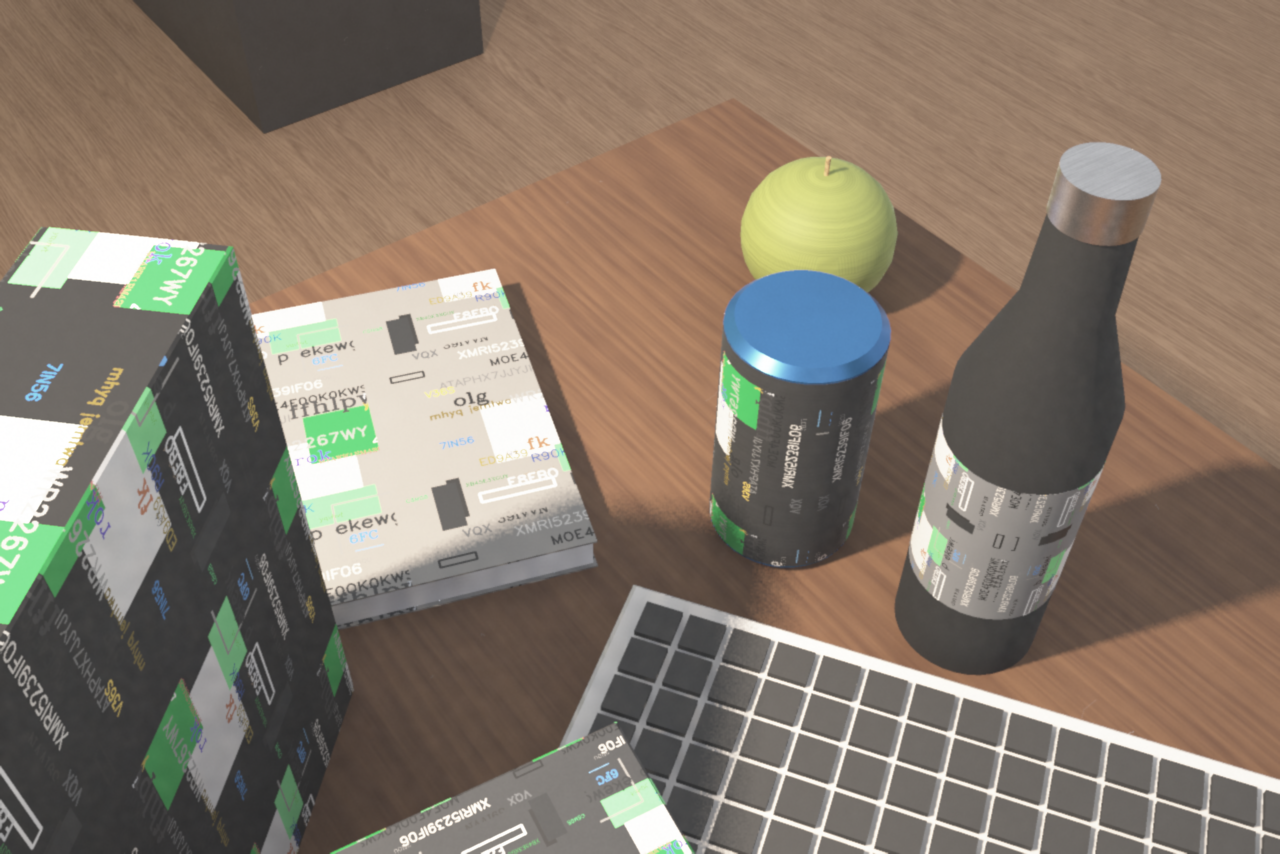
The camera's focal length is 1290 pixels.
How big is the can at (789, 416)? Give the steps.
Real size ≈ 13.2 cm
Edges: (760, 563), (818, 271)
Size in pixels = sqrt((818 - 760)^2 + (563 - 271)^2) = 298 px
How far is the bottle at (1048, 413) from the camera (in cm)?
43.5
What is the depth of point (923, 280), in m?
0.716
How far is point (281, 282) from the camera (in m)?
1.970
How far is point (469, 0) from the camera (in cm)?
233.8
